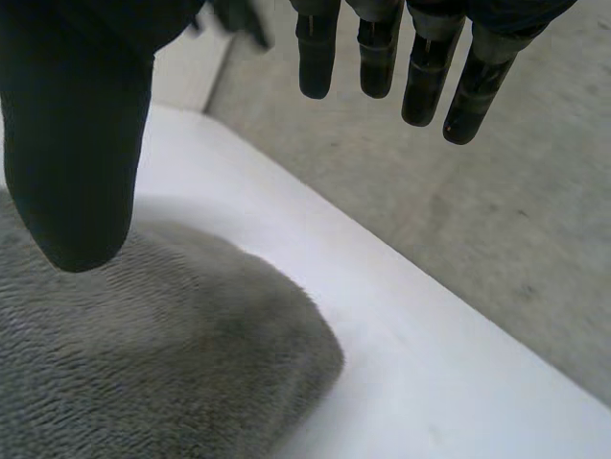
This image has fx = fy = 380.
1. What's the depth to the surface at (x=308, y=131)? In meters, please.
0.767 meters
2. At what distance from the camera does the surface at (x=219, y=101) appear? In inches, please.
35.3 inches
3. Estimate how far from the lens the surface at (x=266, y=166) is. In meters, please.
0.770 meters
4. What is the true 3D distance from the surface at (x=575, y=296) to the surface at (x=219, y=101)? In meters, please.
0.801 meters
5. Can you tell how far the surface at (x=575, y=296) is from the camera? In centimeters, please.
54.1 centimeters
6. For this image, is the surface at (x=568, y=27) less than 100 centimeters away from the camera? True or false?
true
